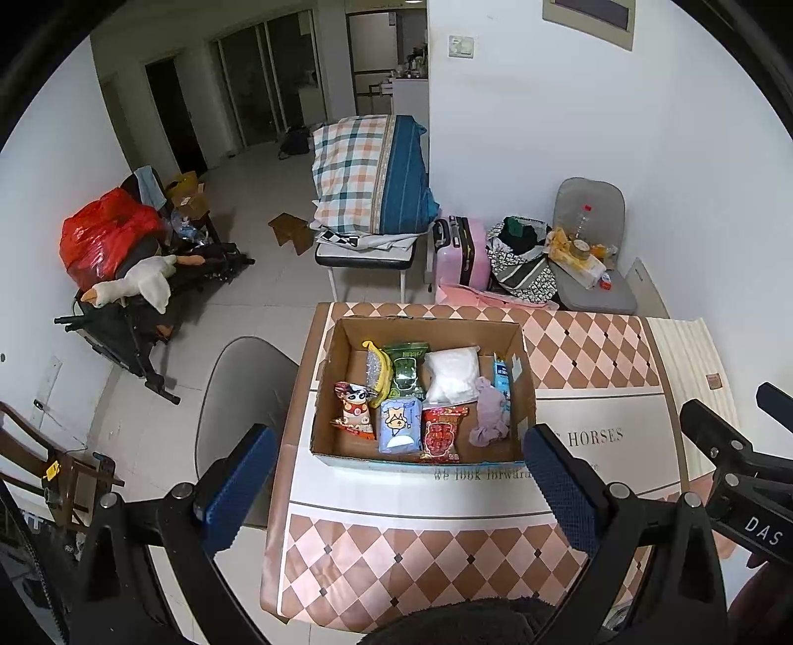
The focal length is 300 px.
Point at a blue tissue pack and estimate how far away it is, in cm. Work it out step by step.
Location: (399, 424)
Edges: (380, 424), (421, 424)
Size in the image = 421 - 380 = 41 px
True size ≈ 7.0 cm
Depth = focal length × true size / size in the image = 300 × 7.0 / 41 = 51.2 cm
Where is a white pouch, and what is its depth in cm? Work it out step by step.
Location: (452, 370)
Edges: (448, 349), (452, 405)
Size in the image = √((452 - 448)² + (405 - 349)²) = 56 px
True size ≈ 10.3 cm
Depth = focal length × true size / size in the image = 300 × 10.3 / 56 = 55.2 cm
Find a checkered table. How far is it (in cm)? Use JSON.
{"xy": [585, 348], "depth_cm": 61.3}
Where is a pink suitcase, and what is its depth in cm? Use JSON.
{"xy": [461, 253], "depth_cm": 115.6}
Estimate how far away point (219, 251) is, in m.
1.639
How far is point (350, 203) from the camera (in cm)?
117.0
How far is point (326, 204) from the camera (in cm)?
119.4
